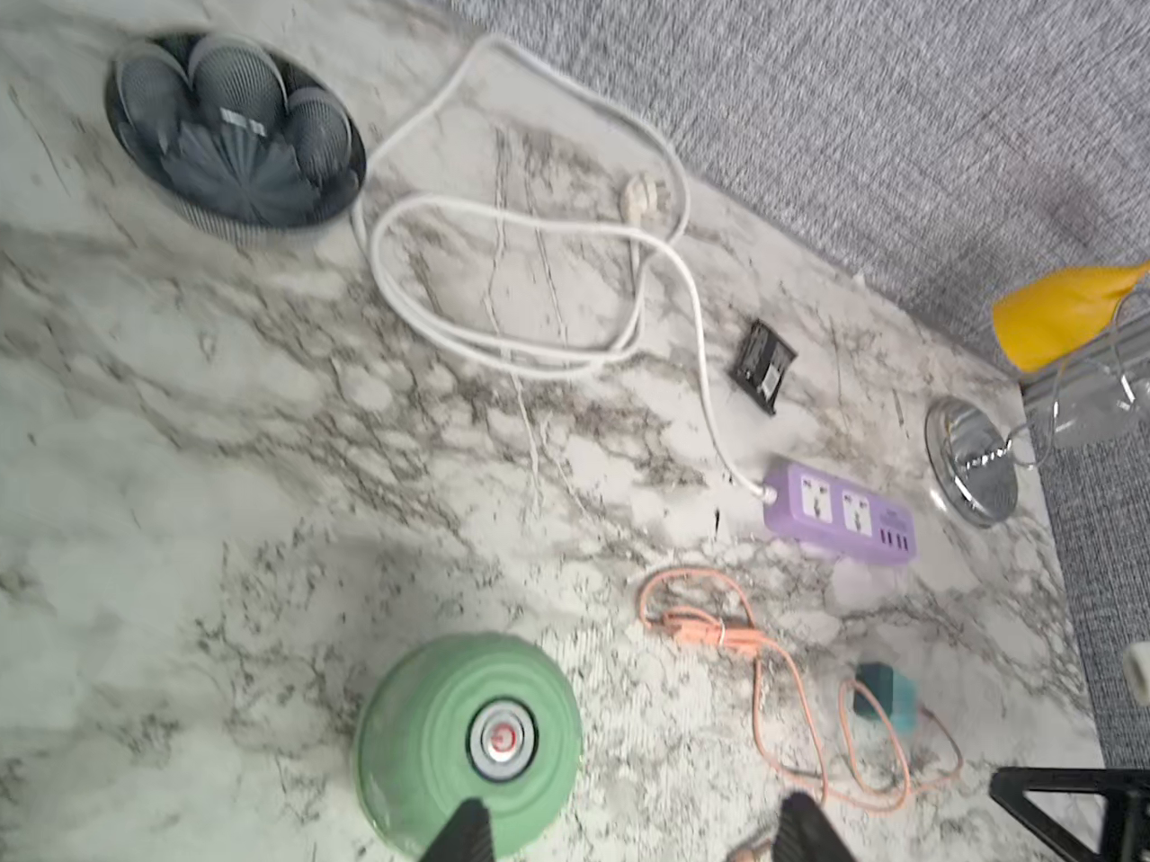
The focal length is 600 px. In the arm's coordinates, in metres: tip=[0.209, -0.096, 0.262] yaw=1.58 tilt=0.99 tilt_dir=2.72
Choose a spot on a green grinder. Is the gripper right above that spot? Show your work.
Green grinder: at (465, 744)
Going straight down, the gripper lands at: (402, 784)
Offset right in the picture ≈ 0.018 m
Offset up in the picture ≈ 0.012 m
Picture right, in the arm's axes = (cos(yaw), sin(yaw)) = (cos(1.58), sin(1.58)) = (-0.009, 1.000)
Picture up, in the arm's axes = (-sin(yaw), cos(yaw)) = (-1.000, -0.009)
Move = offset right × picture right + offset up × picture up = 0.018 × (-0.009, 1.000) + 0.012 × (-1.000, -0.009) = (-0.012, 0.018) m
New position = tip + move = (0.209, -0.096) + (-0.012, 0.018) = (0.197, -0.078) m
Length of the move = √((-0.012)² + 0.018²) = 0.022 m
Lined up (within 0.02 m)? 0.022 ≥ 0.02, so no
